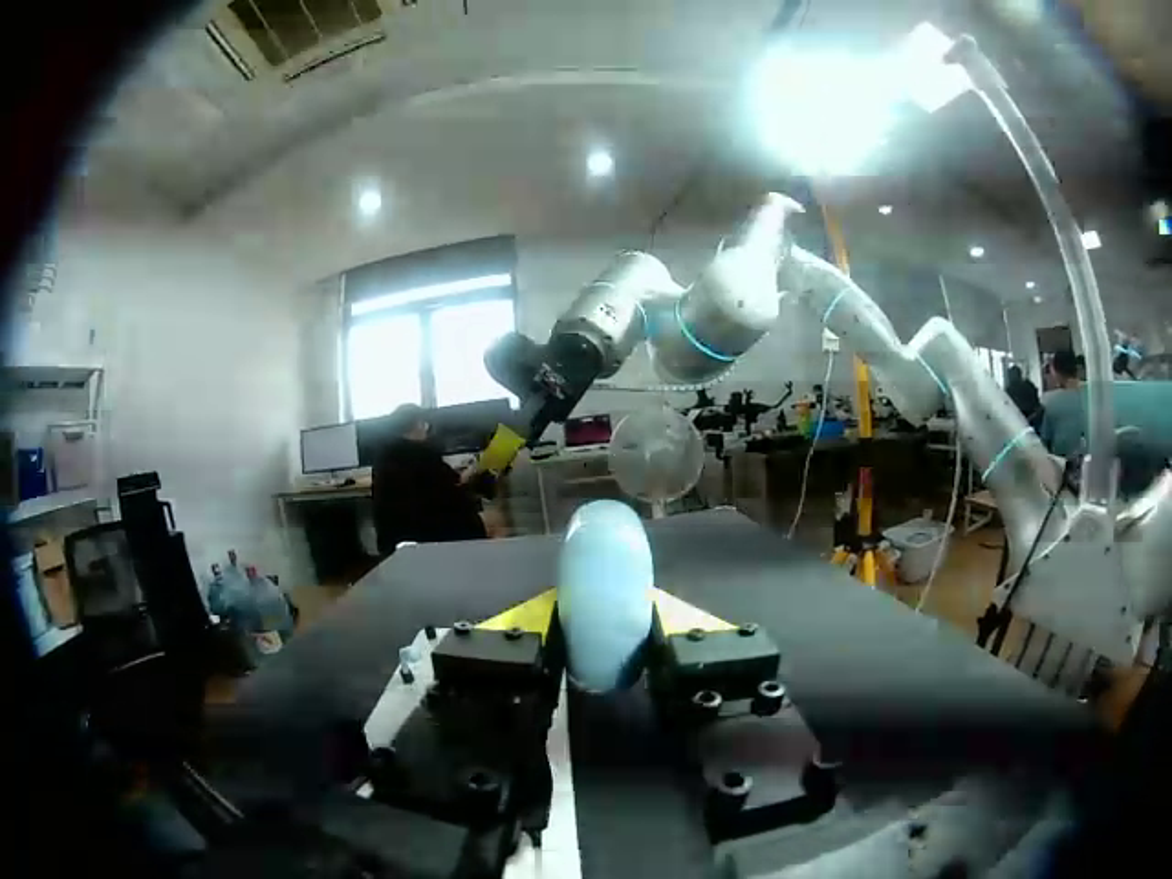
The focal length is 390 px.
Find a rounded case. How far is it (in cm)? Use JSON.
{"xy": [605, 586], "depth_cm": 9.3}
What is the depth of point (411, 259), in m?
2.63
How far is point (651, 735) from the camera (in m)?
0.20
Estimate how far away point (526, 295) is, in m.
2.75
